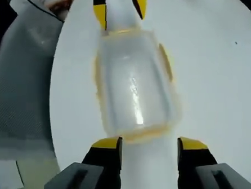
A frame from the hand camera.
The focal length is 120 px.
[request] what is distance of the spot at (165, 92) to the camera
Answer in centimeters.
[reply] 23 cm from the camera.
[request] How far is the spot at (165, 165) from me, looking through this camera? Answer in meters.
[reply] It's about 0.18 m away.
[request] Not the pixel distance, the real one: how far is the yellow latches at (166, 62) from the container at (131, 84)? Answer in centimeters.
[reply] That's roughly 9 cm.
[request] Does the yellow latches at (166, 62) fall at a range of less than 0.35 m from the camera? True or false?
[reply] true
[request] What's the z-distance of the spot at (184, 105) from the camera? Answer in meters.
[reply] Close to 0.21 m.
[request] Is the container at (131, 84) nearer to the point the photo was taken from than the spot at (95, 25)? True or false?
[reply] true
